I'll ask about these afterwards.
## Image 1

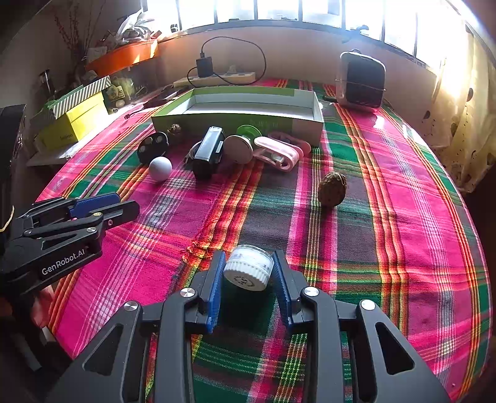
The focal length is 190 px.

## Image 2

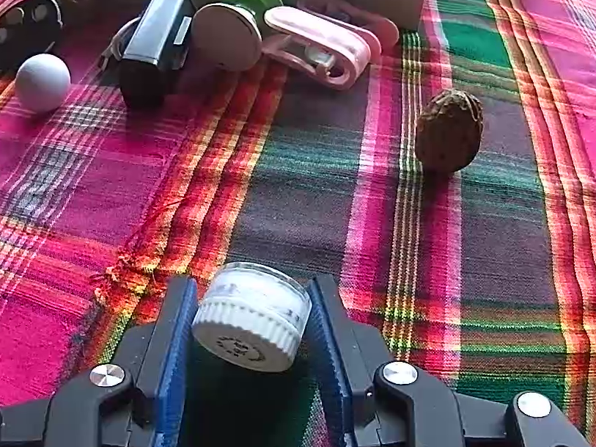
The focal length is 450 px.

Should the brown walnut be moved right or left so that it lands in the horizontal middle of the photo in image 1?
left
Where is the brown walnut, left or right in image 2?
right
